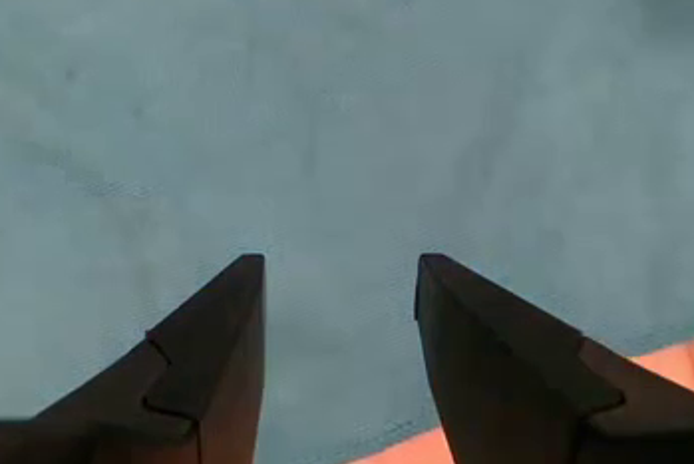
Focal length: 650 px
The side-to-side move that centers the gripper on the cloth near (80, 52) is 2.8in to the left.
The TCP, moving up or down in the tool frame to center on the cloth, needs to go 0.9in up.
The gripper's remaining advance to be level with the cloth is 3.7in.
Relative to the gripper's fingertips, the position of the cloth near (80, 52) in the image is higher.
